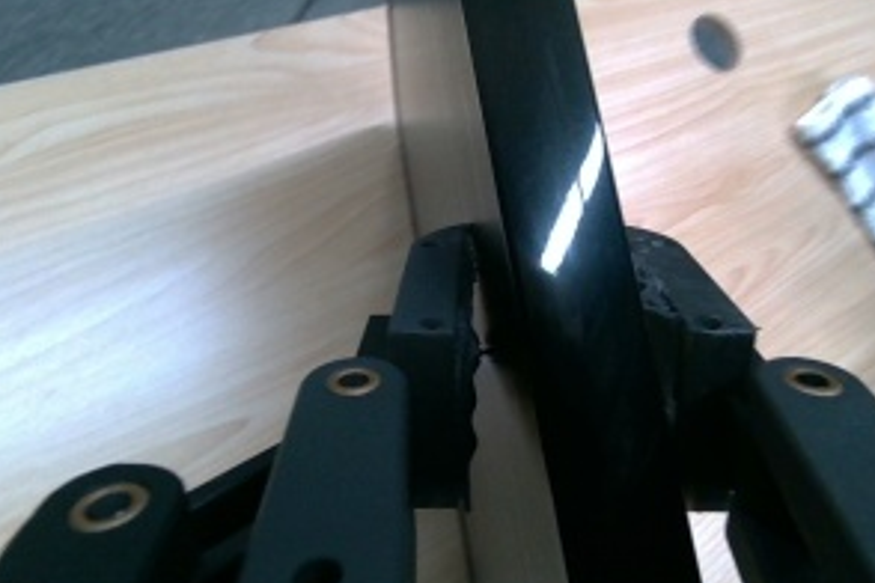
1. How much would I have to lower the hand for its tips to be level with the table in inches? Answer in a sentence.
I'd estimate 10 in.
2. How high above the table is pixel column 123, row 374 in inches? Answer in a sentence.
It's 0 in up.
